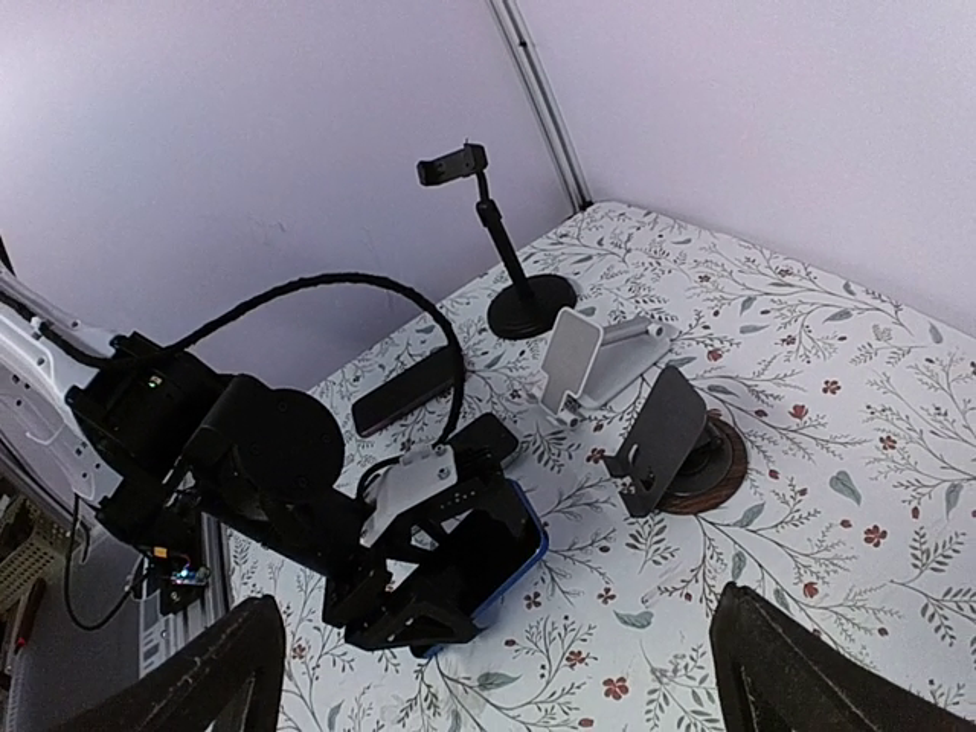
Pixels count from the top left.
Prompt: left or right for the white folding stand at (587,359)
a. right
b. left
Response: a

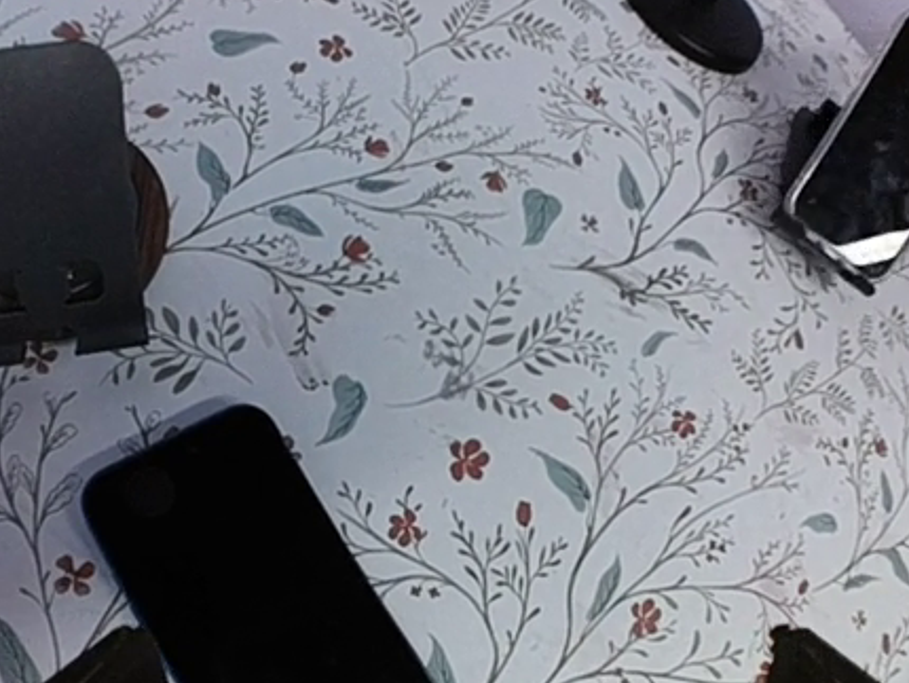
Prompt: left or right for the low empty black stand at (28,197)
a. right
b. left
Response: b

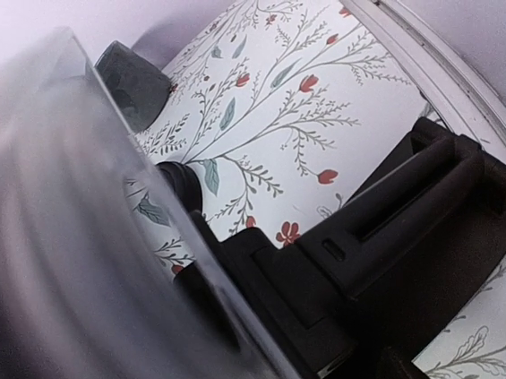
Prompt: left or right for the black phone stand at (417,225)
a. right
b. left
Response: a

